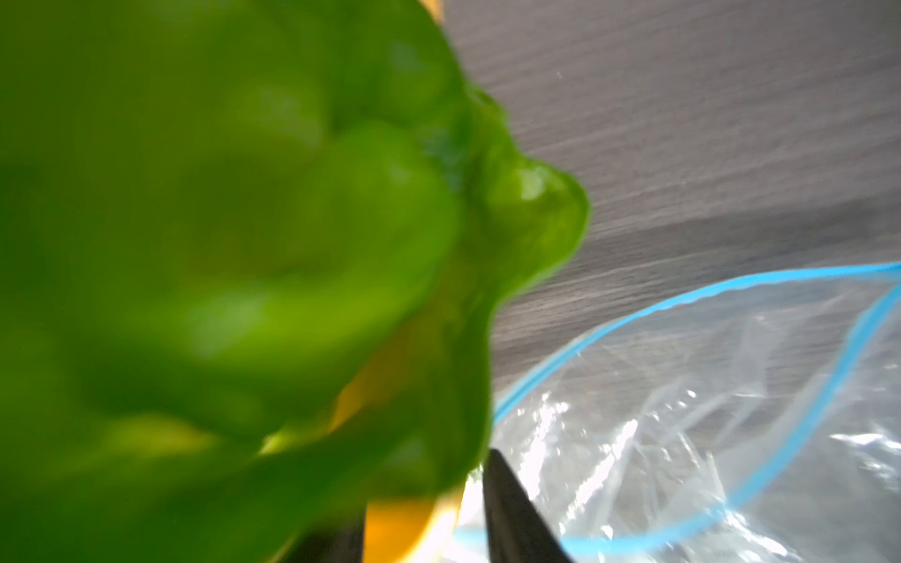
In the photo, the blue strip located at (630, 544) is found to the right of the gripper.
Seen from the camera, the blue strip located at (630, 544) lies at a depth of 0.155 m.
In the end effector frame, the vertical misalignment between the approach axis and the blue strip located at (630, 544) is 0.088 m down.
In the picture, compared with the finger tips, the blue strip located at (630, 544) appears lower.
